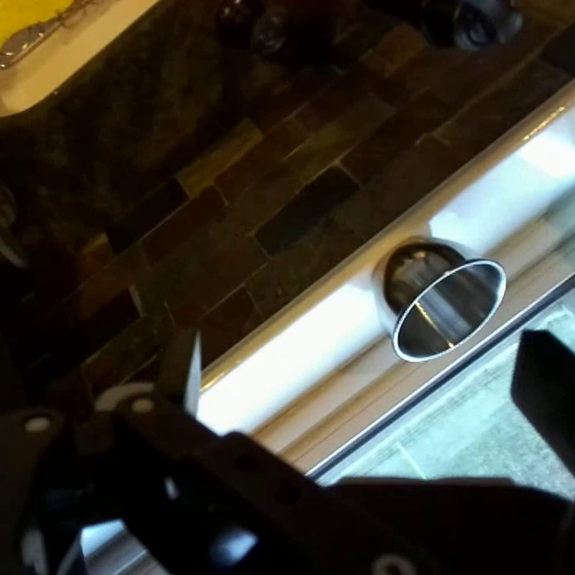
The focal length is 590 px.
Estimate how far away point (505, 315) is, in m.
0.477
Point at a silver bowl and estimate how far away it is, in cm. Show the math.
Position in the image: (451, 310)
Edge pixels: (384, 312), (504, 273)
Size in the image = √((504 − 384)² + (312 − 273)²) = 126 px
Real size ≈ 8.7 cm
Distance from the camera = focal length × real size ÷ size in the image = 590 × 8.7 ÷ 126 = 40.7 cm
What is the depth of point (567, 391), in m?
0.134
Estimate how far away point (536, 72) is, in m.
0.461
